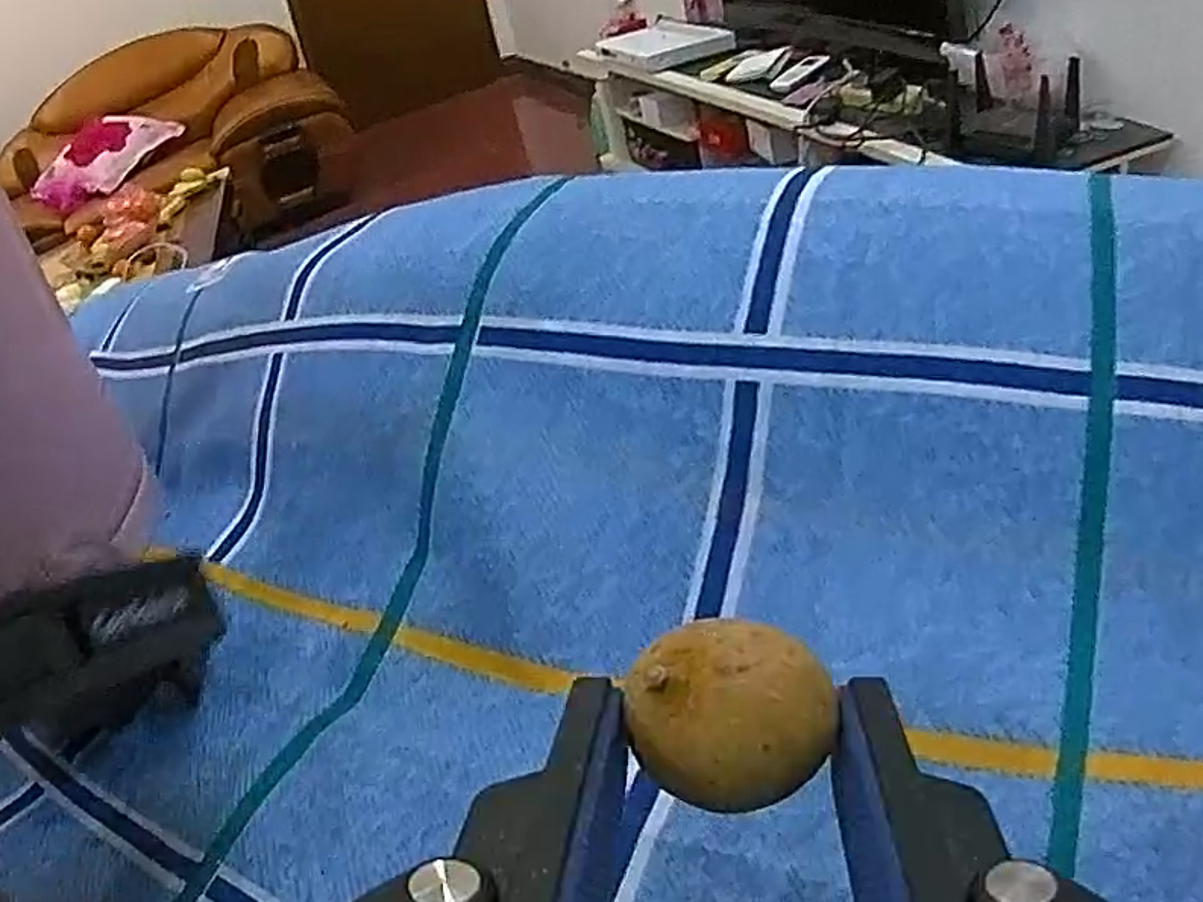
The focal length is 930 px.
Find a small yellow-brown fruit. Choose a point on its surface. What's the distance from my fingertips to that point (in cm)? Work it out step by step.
Where the fingertips would meet: pixel (728, 723), depth ≈ 12.9 cm
Small yellow-brown fruit: pixel (730, 711), depth ≈ 10.7 cm
Forward = object depth - fingertip depth = 10.7 - 12.9 = -2.2 cm
Right of the fingertips ≈ 0.0 cm
Down from the fingertips ≈ -0.8 cm
Distance = √(forward² + right² + down²) = √((-2.2)² + 0.0² + (-0.8)²) = 2.3 cm
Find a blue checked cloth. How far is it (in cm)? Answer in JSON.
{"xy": [806, 404], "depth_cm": 20.6}
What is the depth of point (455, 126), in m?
3.642
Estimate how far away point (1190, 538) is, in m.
0.173
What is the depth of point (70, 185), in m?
2.542
